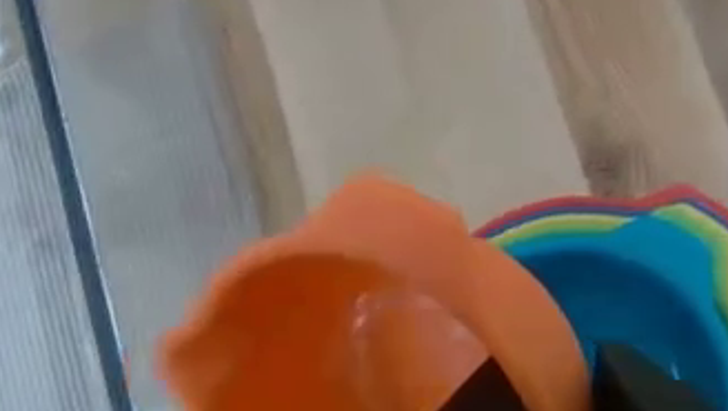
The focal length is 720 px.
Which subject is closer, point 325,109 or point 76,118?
point 325,109

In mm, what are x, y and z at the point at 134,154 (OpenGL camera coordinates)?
(-79, 17, -275)

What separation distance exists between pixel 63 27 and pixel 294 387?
0.717ft

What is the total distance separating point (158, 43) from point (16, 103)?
0.063 m

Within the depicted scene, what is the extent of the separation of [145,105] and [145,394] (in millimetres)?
102

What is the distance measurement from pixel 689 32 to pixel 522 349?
15.5 centimetres

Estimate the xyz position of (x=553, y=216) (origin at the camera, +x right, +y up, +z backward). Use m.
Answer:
(0.041, -0.002, -0.150)

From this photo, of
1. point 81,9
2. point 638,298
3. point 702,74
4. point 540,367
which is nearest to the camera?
point 540,367

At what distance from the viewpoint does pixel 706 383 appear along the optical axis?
129 mm

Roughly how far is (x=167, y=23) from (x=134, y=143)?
46 mm

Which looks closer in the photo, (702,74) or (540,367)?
(540,367)

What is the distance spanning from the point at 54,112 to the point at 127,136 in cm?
3.5

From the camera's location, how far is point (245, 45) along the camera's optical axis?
267 mm

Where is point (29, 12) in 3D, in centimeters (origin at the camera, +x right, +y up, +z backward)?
(-12.6, 7.3, -30.8)

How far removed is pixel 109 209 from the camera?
0.898 feet

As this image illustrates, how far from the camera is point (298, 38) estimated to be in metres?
0.259

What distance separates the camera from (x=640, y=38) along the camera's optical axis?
0.210 m

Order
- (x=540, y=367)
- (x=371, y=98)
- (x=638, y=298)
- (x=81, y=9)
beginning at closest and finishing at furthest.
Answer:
1. (x=540, y=367)
2. (x=638, y=298)
3. (x=371, y=98)
4. (x=81, y=9)

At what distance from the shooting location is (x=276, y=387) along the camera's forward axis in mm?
131

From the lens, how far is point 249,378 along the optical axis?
0.130 meters

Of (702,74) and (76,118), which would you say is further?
(76,118)

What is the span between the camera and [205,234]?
0.841ft

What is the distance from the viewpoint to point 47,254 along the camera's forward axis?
0.281m
